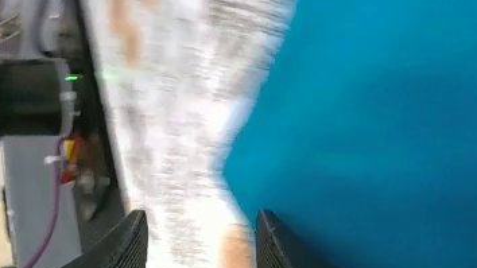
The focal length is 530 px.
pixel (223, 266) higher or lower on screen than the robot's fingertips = lower
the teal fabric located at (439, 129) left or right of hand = right
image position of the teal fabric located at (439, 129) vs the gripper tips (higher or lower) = higher
